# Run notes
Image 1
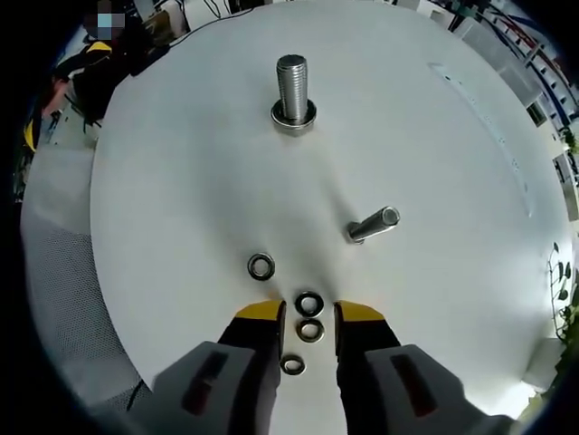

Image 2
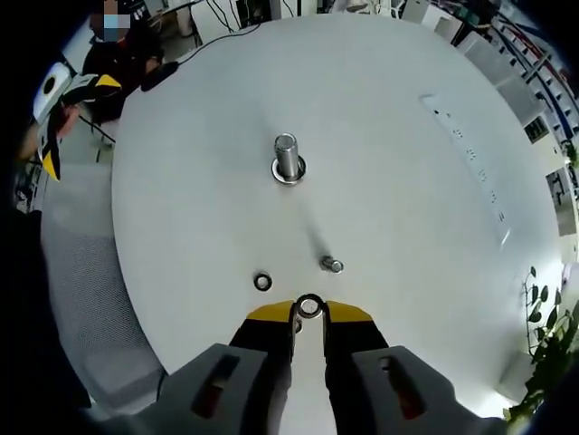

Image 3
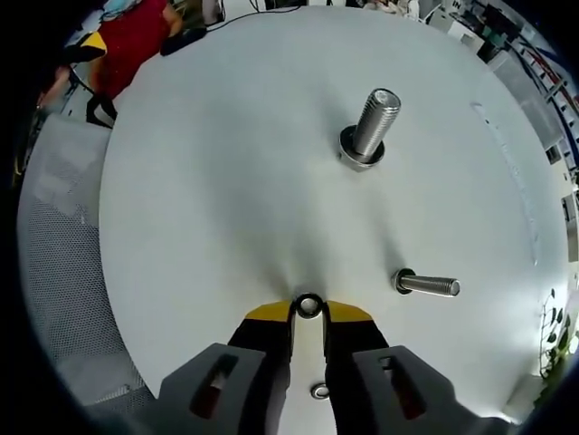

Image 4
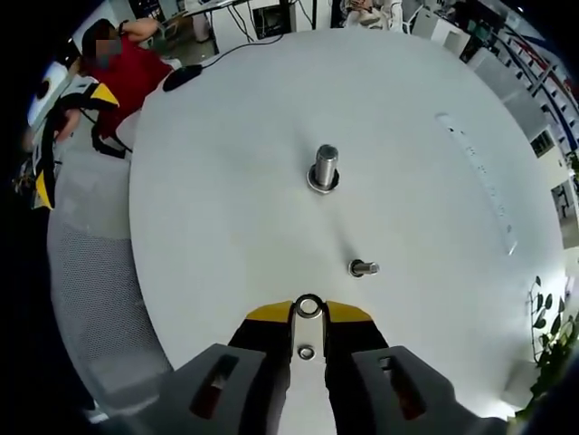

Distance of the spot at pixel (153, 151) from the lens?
0.258 metres

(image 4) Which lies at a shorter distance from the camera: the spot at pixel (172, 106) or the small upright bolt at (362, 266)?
the small upright bolt at (362, 266)

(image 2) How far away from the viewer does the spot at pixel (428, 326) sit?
0.176 metres

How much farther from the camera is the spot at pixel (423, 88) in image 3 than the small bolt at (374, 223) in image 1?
0.090 metres

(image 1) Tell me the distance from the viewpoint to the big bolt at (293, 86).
0.102 metres

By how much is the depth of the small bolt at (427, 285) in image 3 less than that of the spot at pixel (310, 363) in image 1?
0.031 metres

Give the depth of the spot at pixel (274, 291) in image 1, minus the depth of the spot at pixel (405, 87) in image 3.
-0.044 metres

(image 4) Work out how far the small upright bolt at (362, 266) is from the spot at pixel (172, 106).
0.450 metres

